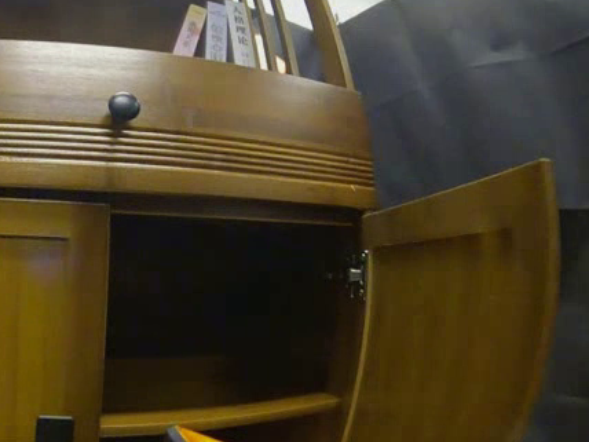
Which has the larger depth value, the double-door shoe cabinet at <72, 156> or pixel <191, 375>?
pixel <191, 375>
Is pixel <103, 262> nearer to the camera than pixel <414, 262>, or the other way round?
pixel <103, 262>
What's the as-the-crow-flies distance from the double-door shoe cabinet at <72, 156> to pixel <410, 53>?
1.123 metres
How far is pixel <116, 175> from me, looking through this camera?
0.324 metres
